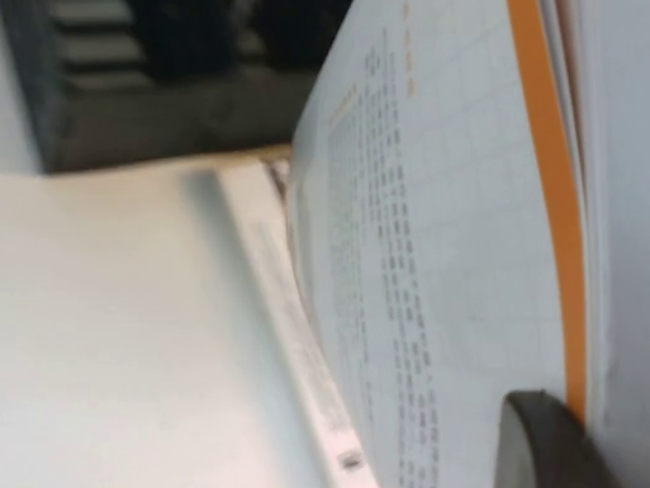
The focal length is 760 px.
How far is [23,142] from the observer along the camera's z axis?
1.349 feet

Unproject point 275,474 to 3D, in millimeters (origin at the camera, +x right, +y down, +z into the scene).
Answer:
(-27, 127, 420)

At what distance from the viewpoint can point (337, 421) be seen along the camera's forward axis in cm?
44.3

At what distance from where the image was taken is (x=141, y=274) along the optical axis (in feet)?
1.371

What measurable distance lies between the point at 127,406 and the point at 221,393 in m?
0.051

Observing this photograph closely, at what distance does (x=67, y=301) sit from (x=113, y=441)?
0.077 m

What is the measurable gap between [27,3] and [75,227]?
0.381 feet

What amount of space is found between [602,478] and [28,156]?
38.4cm

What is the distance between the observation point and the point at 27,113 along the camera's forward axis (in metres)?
0.409

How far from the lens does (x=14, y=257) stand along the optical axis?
1.284ft

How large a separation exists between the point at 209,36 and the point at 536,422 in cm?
34.6

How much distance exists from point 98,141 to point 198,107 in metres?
0.054

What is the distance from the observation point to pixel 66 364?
388mm

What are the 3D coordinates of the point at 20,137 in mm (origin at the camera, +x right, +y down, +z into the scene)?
(-165, -58, 411)

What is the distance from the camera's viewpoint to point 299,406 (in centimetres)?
43.6

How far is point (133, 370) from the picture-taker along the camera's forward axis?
0.402 metres

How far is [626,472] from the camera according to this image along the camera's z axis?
0.098 metres

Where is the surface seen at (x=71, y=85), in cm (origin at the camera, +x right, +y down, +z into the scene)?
(-11.3, -7.1, 33.9)
